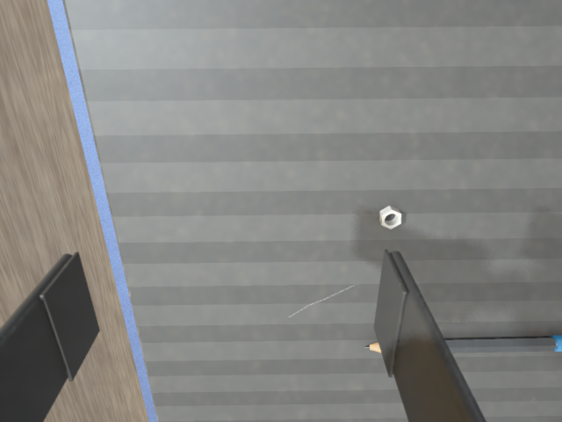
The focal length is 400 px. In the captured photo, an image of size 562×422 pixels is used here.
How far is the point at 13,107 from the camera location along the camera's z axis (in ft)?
1.974

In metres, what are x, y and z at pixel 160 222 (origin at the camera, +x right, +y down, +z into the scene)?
(-0.062, 0.006, 0.207)

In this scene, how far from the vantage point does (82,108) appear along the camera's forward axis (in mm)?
778

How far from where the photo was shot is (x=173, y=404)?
0.891ft

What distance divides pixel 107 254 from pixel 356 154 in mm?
864

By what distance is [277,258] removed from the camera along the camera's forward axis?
21.8 cm

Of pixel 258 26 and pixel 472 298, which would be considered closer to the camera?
pixel 258 26

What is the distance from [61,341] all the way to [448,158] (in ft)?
0.575

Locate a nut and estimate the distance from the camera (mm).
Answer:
(392, 221), 206 mm

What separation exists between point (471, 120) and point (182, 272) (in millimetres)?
166

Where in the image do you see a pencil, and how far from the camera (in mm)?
[498, 344], 239 mm

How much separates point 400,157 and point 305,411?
188 mm

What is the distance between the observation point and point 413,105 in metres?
0.181

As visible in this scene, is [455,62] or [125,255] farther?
[125,255]

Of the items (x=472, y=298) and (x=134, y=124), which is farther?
(x=472, y=298)

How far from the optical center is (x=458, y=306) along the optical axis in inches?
9.25

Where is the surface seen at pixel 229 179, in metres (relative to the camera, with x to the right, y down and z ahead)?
(-0.025, -0.015, 0.197)

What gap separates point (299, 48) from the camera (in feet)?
0.557

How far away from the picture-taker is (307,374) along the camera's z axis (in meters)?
0.259
